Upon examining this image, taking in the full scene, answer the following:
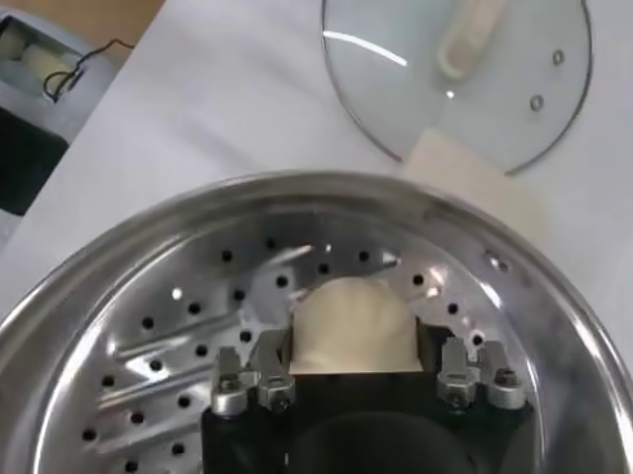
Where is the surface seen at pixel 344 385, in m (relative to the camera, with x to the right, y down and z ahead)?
(0.010, 0.054, 0.153)

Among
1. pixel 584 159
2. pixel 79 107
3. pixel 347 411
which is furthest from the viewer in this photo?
pixel 79 107

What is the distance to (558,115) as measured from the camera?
1.396 ft

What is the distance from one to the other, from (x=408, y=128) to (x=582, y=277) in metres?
0.24

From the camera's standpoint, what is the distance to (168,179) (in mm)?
383

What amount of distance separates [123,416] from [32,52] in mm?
979

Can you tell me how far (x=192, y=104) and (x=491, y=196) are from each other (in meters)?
0.29

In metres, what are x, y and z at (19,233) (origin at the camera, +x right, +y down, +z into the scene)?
(-0.248, -0.002, 0.370)

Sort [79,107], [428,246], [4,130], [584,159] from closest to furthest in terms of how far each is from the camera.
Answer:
[428,246]
[584,159]
[4,130]
[79,107]

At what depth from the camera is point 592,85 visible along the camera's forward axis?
1.416 ft

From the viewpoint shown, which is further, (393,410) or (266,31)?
(266,31)

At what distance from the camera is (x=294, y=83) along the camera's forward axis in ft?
1.31

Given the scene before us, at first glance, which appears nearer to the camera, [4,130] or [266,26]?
[266,26]

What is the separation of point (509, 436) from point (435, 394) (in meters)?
0.03

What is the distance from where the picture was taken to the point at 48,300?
22.2 centimetres

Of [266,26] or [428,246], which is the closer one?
[428,246]

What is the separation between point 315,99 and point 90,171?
0.21 m

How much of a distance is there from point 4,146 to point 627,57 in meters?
0.96

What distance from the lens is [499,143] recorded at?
0.42 m

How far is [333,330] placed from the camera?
234 millimetres

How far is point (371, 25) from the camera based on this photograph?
1.335ft

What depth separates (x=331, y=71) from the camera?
15.79 inches

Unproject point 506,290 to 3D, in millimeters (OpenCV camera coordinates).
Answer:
(114, 32, 248)
